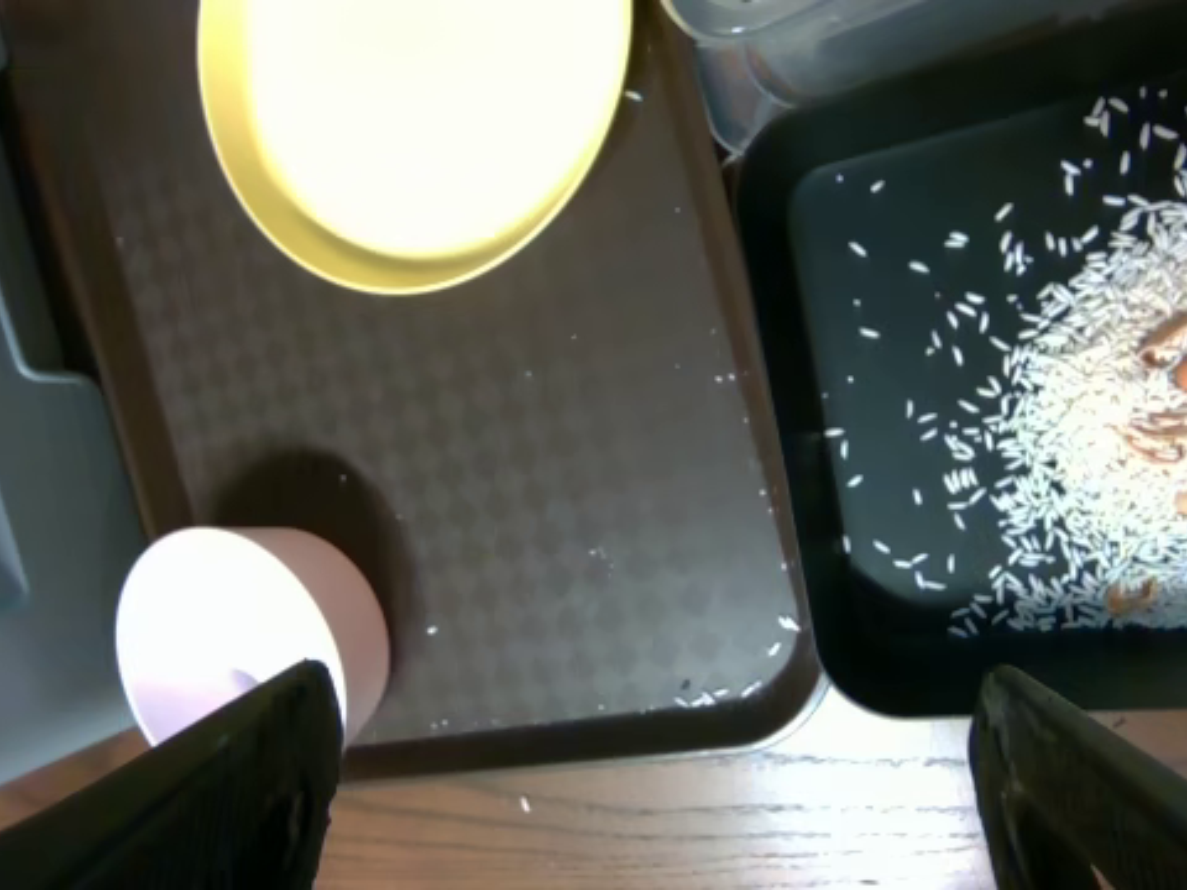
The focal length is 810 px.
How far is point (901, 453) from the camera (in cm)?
27.1
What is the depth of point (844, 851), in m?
0.30
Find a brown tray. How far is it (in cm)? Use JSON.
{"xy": [508, 431], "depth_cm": 31.9}
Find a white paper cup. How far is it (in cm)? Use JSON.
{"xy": [248, 601], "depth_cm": 36.1}
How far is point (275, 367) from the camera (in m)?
0.35
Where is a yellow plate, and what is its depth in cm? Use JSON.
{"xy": [409, 112], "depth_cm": 31.2}
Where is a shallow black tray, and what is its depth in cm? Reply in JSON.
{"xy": [963, 132], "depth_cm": 25.2}
